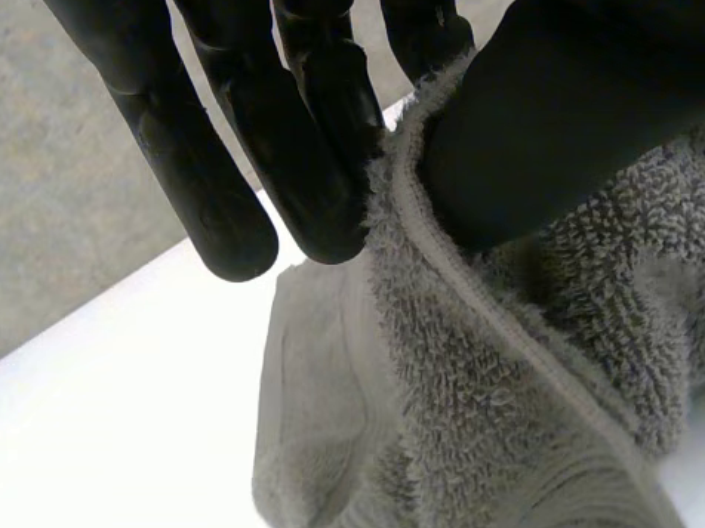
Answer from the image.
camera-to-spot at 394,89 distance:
690 millimetres
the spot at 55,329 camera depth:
636 millimetres
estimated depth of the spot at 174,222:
659 millimetres
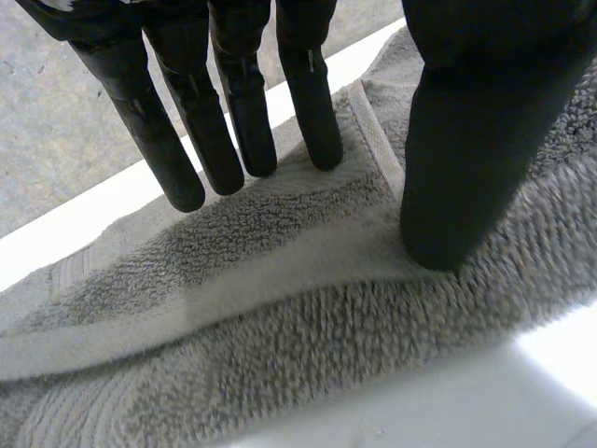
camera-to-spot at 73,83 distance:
464 millimetres
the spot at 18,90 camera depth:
446 millimetres
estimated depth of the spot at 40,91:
455 millimetres
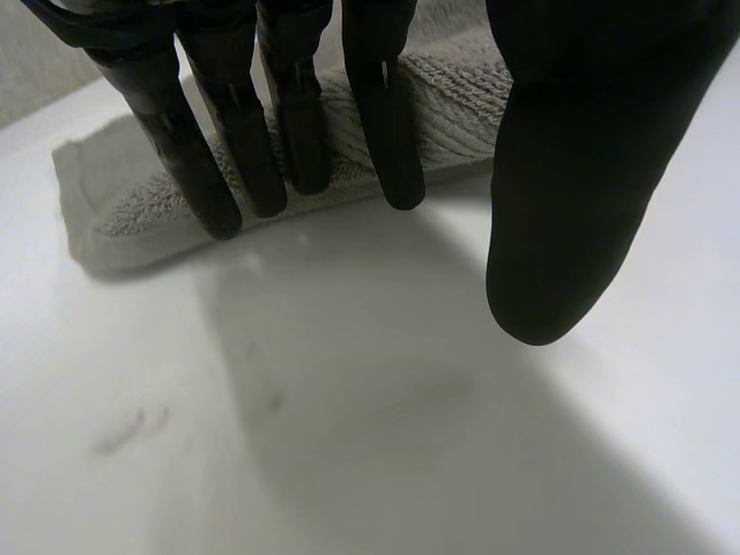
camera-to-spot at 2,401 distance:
178 millimetres
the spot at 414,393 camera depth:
121 millimetres
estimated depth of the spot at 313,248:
173 millimetres
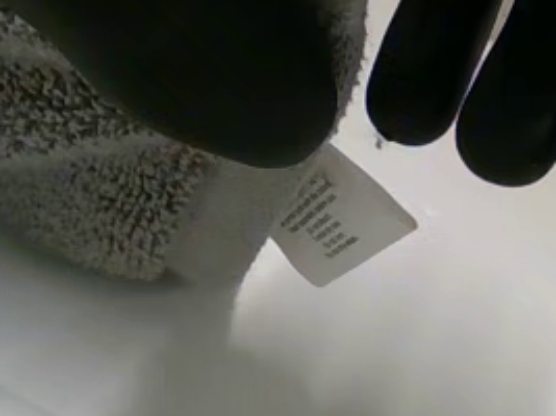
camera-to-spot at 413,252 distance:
289 millimetres
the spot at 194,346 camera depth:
213 millimetres
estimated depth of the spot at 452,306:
268 millimetres
